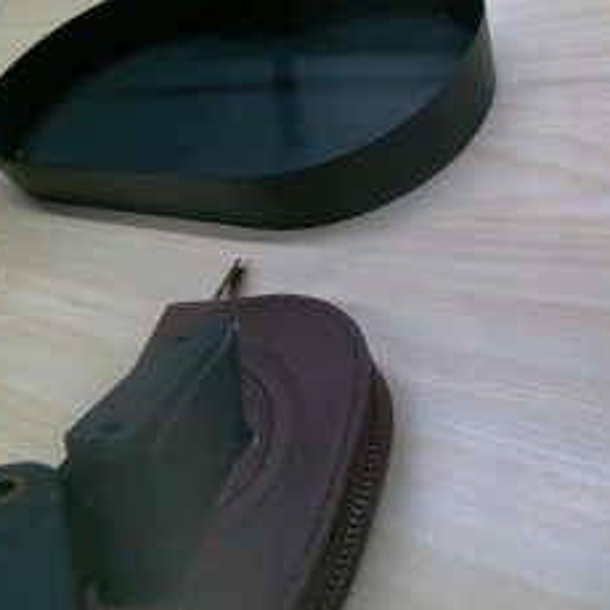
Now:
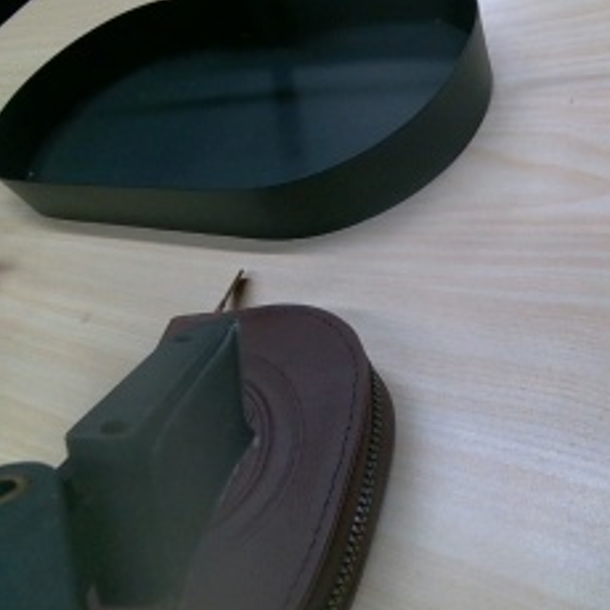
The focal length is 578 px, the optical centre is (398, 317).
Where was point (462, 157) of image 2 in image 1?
[464, 154]
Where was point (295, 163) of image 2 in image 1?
[295, 153]
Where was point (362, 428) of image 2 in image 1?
[363, 420]
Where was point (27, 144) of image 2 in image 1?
[17, 124]
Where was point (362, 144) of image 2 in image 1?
[363, 137]
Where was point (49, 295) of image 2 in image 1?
[38, 279]
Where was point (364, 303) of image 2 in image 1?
[364, 296]
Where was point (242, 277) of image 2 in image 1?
[239, 266]
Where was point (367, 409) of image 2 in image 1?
[368, 402]
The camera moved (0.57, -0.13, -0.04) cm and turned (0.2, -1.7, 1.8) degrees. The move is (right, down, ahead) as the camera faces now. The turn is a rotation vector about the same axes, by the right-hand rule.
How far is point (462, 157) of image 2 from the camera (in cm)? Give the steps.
Match in image 1: (464, 154)
Lens distortion: small
With the camera's turn undone = (464, 154) rotated by (-0.2, 1.7, -1.8) degrees = (476, 153)
Parallax in x = 476 - 462 = 14 px
Pixels from centre = 476 - 398 = 78 px
Depth = (focal length * move right - pixels from centre * move ahead) / parallax = (578 * 0.57 - 78 * (-0.04)) / 14 = (329.46 - (-3.12)) / 14 = 332.58 / 14 = 23.8 cm
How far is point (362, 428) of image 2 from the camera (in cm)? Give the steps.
Match in image 1: (363, 420)
Lens distortion: small
With the camera's turn undone = (363, 420) rotated by (-0.2, 1.7, -1.8) degrees = (383, 423)
Parallax in x = 383 - 362 = 21 px
Pixels from centre = 383 - 398 = -15 px
Depth = (focal length * move right - pixels from centre * move ahead) / parallax = (578 * 0.57 - (-15) * (-0.04)) / 21 = (329.46 - 0.6) / 21 = 328.86 / 21 = 15.7 cm
